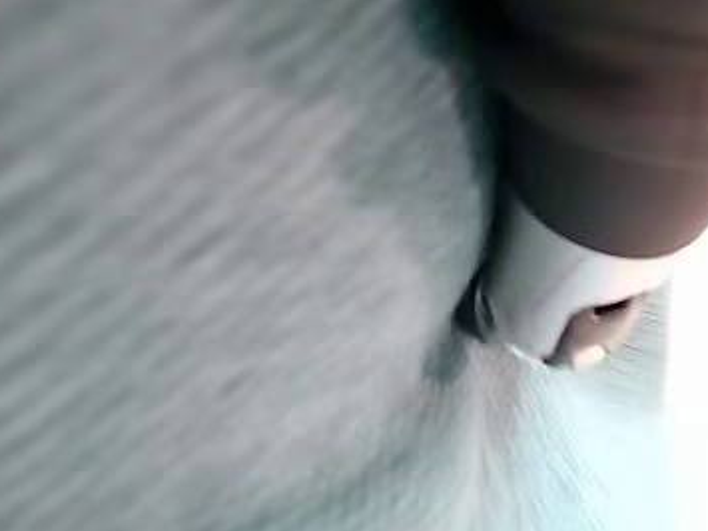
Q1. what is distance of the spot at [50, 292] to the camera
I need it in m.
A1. approx. 0.098m

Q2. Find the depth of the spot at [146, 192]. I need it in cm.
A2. approx. 10.2cm

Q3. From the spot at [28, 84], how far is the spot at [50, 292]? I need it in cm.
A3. approx. 3.1cm

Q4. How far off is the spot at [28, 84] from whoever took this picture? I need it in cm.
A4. approx. 8.9cm

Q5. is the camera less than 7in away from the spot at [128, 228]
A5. yes

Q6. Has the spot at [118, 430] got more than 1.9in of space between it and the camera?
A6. yes

